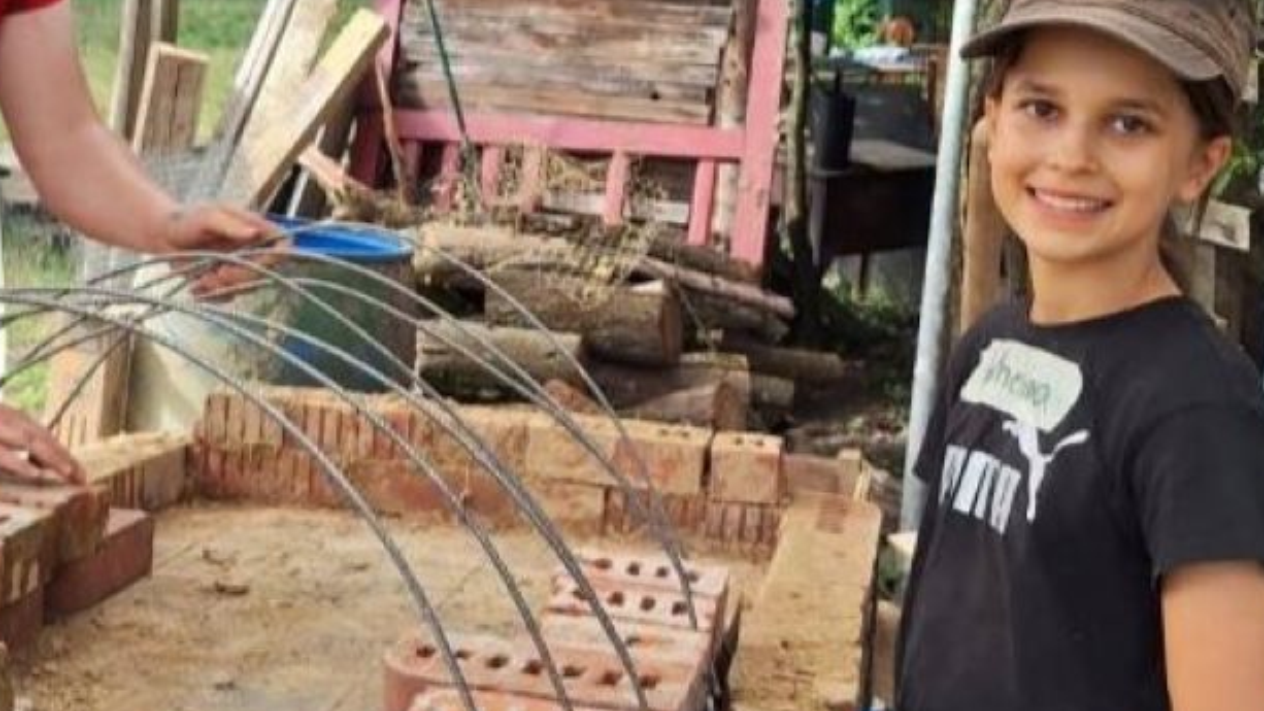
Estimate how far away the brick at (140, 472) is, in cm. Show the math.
Endpoints: (79, 457), (189, 457)
Physical size ≈ 20.7 cm
Apparent size = 189 − 79 = 110 px
Focal length ≈ 2150 px
Depth = focal length × physical size / apparent size = 2150 × 20.7 / 110 = 404.6 cm
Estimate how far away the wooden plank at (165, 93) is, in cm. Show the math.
Endpoints: (171, 43), (148, 159)
Physical size ≈ 38.6 cm
Apparent size = √((171 − 148)² + (159 − 43)²) = 118 px
Depth = focal length × physical size / apparent size = 2150 × 38.6 / 118 = 703.3 cm
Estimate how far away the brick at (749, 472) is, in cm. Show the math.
Endpoints: (706, 469), (783, 469)
Physical size ≈ 14.4 cm
Apparent size = 783 − 706 = 77 px
Depth = focal length × physical size / apparent size = 2150 × 14.4 / 77 = 402.1 cm
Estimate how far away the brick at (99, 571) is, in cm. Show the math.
Endpoints: (149, 514), (52, 620)
Physical size ≈ 22.9 cm
Apparent size = √((149 − 52)² + (620 − 514)²) = 144 px
Depth = focal length × physical size / apparent size = 2150 × 22.9 / 144 = 341.9 cm
